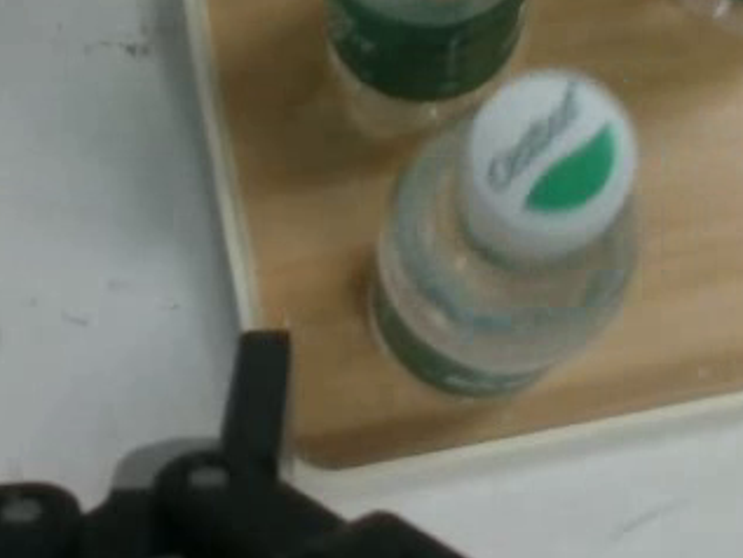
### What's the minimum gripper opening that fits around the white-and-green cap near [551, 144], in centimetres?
3.5 centimetres.

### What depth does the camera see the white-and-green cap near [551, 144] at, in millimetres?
278 millimetres.

